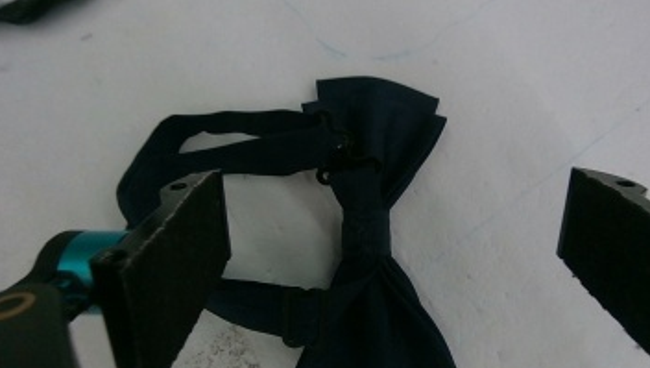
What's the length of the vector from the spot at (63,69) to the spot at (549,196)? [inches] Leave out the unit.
7.7
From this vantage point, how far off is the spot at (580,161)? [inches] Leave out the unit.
6.0
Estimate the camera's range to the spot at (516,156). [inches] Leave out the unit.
6.0
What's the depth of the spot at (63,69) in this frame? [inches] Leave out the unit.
6.4
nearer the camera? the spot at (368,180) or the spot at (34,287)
spot at (34,287)
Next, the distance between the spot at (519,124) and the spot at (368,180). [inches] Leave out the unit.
2.8
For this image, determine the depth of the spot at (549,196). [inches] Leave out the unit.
5.9
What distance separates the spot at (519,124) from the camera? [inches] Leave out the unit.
6.1
